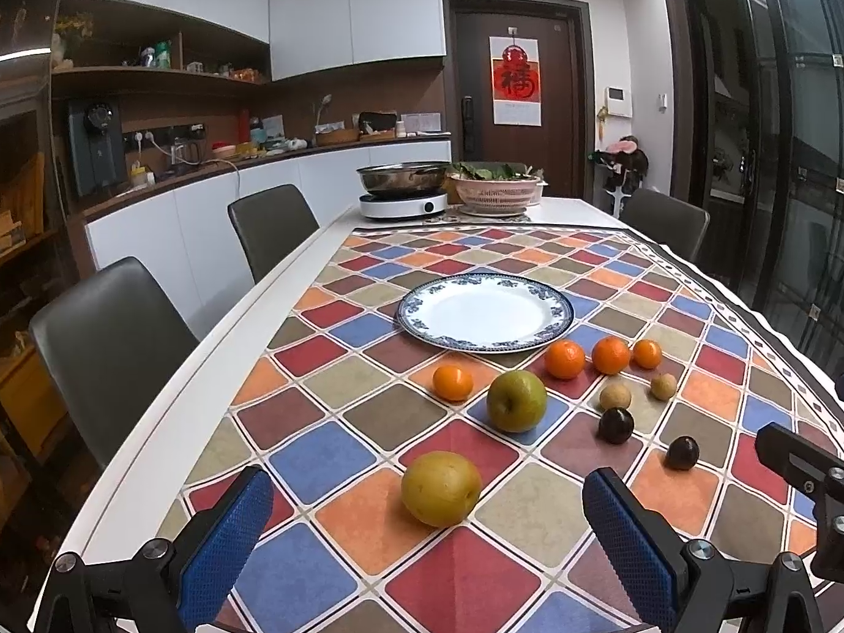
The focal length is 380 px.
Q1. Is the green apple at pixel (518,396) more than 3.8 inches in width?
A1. No

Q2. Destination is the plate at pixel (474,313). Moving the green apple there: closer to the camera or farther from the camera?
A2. farther

